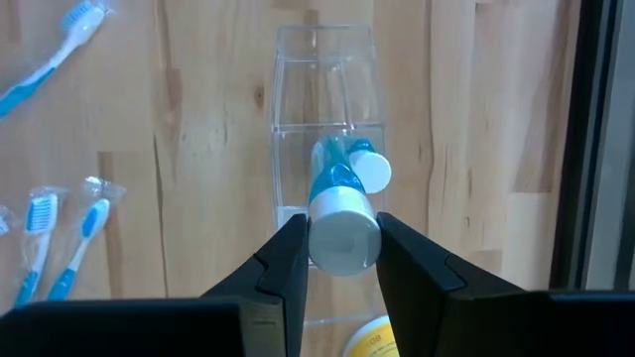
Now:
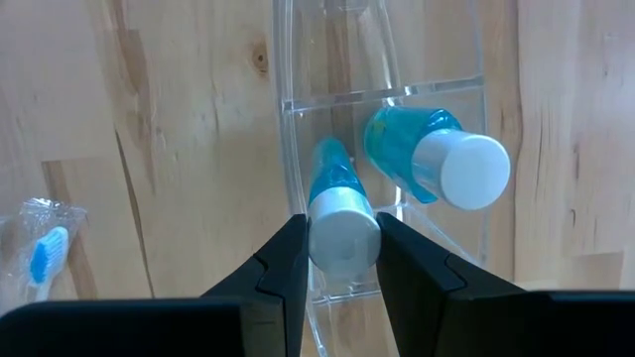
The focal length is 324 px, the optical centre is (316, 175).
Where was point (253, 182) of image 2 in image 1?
[246, 179]
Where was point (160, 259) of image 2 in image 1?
[172, 229]
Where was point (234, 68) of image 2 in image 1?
[241, 101]
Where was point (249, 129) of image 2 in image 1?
[247, 142]
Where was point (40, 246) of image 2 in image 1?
[91, 211]
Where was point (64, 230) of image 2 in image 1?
[108, 202]
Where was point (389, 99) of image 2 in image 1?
[344, 131]
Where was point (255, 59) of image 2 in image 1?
[256, 96]
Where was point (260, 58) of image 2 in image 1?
[259, 95]
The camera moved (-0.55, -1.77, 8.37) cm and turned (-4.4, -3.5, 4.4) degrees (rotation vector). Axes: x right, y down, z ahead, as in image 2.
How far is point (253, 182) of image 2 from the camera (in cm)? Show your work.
Same point in image 1: (246, 179)
Lens distortion: small
With the camera's turn undone = (246, 179) rotated by (4.4, 3.5, -4.4) degrees = (266, 159)
Parallax in y = 159 - 182 = -23 px
Pixels from centre = 159 - 175 = -16 px
Depth = (focal length * move down - pixels from centre * move ahead) / parallax = (324 * (-1.77) - (-16) * 8.37) / (-23) = (-573.48 - (-133.92)) / (-23) = -439.56 / (-23) = 19.1 cm
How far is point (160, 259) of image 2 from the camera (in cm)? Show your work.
Same point in image 1: (172, 229)
Lens distortion: small
With the camera's turn undone = (172, 229) rotated by (4.4, 3.5, -4.4) degrees = (200, 212)
Parallax in y = 212 - 259 = -47 px
Pixels from centre = 212 - 175 = 37 px
Depth = (focal length * move down - pixels from centre * move ahead) / parallax = (324 * (-1.77) - 37 * 8.37) / (-47) = (-573.48 - 309.69) / (-47) = -883.17 / (-47) = 18.8 cm
